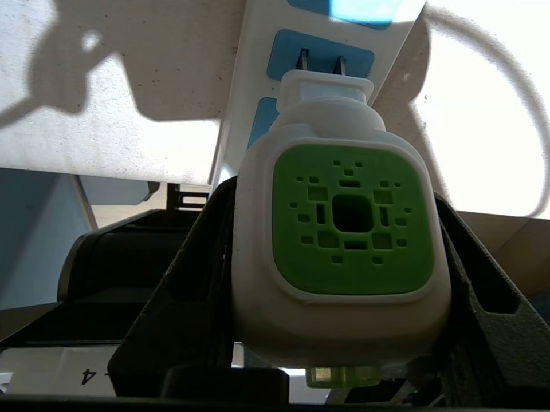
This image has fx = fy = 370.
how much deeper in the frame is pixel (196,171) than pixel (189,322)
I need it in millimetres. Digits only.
141

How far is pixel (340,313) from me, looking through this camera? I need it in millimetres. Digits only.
74

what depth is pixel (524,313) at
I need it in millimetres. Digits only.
72

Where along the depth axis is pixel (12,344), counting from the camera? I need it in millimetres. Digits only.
316

